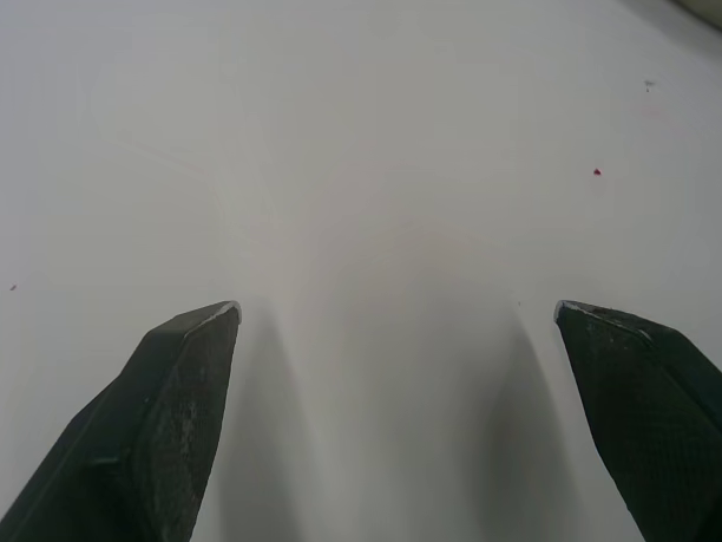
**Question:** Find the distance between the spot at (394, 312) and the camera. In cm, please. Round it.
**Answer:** About 13 cm.

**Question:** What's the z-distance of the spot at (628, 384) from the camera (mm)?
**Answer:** About 75 mm.

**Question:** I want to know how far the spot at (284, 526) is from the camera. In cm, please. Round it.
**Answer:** About 11 cm.

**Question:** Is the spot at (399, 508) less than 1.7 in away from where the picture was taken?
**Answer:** No.

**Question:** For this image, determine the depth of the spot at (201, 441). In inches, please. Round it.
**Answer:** About 3 in.

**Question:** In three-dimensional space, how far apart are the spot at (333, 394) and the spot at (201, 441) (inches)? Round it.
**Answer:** About 2 in.

